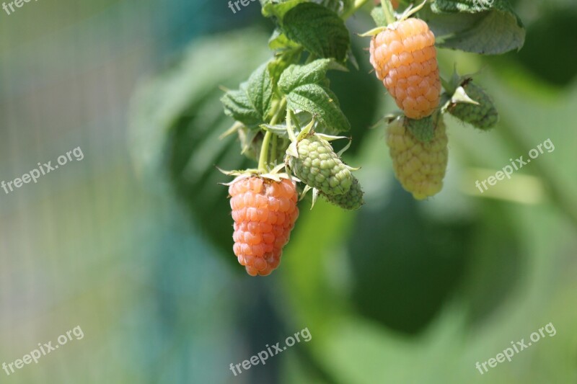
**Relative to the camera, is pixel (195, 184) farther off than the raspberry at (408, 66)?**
yes

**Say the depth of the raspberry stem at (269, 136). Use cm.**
28.8 centimeters

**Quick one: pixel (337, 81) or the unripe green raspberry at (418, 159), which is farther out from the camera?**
pixel (337, 81)

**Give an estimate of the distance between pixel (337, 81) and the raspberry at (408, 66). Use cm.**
13.0 centimeters

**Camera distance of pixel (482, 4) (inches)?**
11.2 inches

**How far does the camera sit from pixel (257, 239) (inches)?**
10.9 inches

